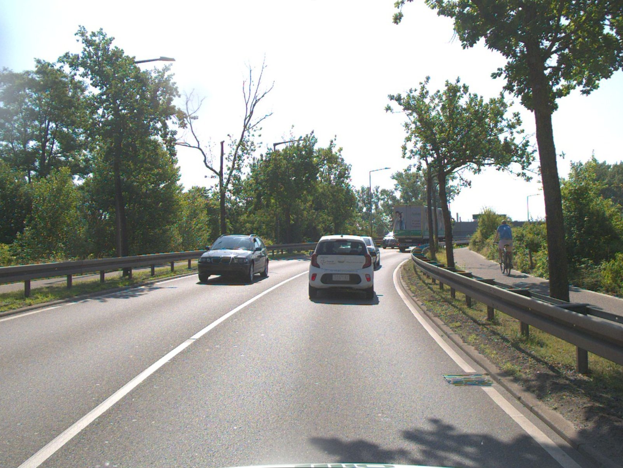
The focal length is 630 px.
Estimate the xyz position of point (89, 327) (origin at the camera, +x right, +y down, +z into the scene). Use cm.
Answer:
(-354, 141, 1001)

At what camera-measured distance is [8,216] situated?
123 feet

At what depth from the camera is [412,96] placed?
1816 cm

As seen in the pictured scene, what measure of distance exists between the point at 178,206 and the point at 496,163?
70.9 ft

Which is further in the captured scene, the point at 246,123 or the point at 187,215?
the point at 187,215

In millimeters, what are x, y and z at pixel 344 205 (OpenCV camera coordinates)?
(3459, -2812, 65059)

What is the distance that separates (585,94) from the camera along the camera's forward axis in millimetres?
10207

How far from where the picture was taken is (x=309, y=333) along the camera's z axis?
31.7 feet

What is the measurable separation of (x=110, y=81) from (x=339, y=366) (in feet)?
53.9

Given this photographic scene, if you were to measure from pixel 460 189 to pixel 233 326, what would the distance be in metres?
22.9

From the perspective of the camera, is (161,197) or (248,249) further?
(161,197)

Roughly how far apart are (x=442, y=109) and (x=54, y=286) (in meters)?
12.1

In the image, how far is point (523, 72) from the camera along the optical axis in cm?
939

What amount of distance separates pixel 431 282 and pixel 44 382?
13.1 metres

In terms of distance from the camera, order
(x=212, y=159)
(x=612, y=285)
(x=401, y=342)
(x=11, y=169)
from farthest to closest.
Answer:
(x=11, y=169)
(x=212, y=159)
(x=612, y=285)
(x=401, y=342)

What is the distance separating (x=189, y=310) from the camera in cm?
1248

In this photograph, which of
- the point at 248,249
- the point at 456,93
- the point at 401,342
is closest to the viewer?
the point at 401,342

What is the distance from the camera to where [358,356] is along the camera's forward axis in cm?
784

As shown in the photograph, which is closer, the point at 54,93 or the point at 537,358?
the point at 537,358

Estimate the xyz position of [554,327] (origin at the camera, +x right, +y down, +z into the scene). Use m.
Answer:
(2.50, 0.92, 6.48)

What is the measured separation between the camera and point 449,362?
7509 millimetres

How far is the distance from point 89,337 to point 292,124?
3745 centimetres

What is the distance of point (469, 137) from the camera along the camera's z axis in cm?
1833
